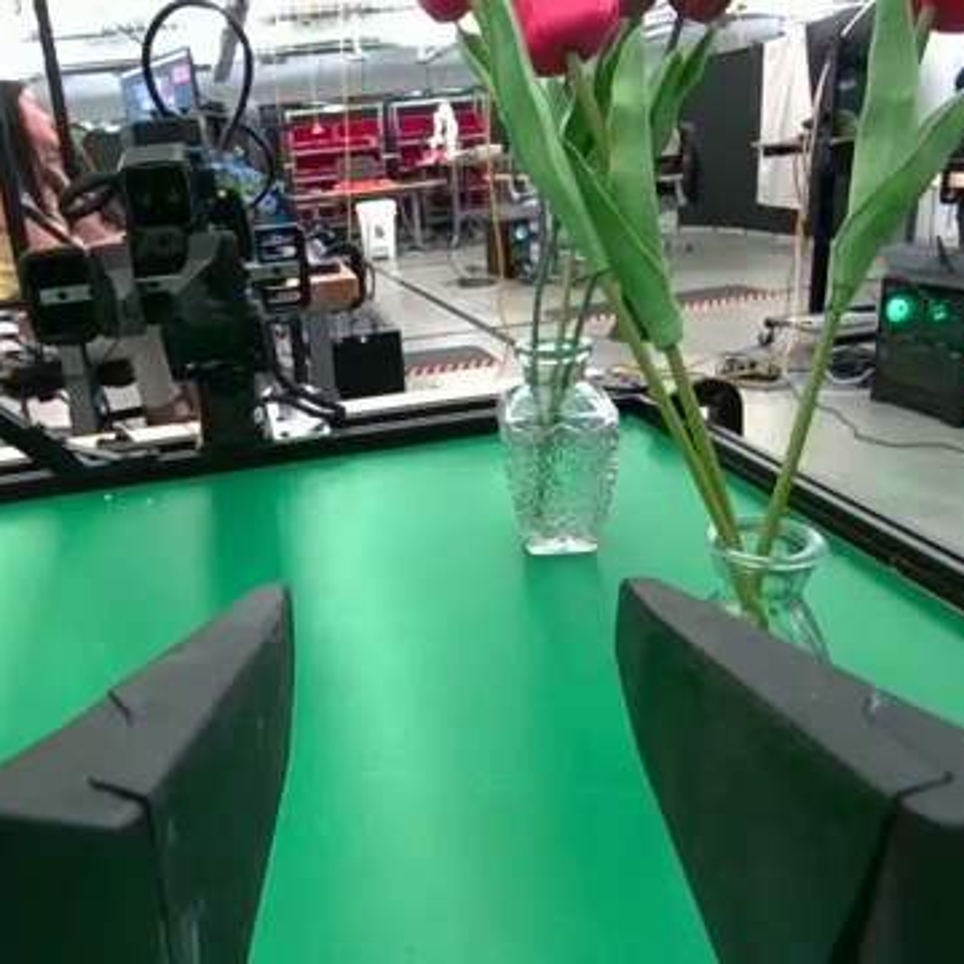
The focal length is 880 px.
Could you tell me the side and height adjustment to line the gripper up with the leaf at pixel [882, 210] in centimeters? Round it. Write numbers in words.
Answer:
Right: sixteen centimetres / up: four centimetres
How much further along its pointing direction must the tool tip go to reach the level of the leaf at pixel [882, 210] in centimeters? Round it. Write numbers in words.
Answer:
Twenty-one centimetres
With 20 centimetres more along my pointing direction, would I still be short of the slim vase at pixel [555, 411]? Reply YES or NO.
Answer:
YES
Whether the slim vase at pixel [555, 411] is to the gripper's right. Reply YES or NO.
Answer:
YES
